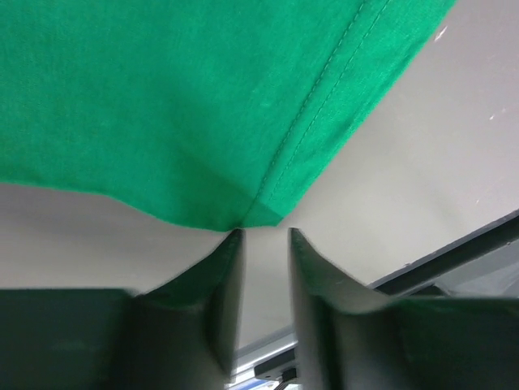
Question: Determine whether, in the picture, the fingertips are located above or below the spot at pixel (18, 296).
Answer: above

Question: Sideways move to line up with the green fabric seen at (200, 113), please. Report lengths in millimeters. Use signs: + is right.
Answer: -21

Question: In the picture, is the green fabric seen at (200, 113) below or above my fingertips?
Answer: above

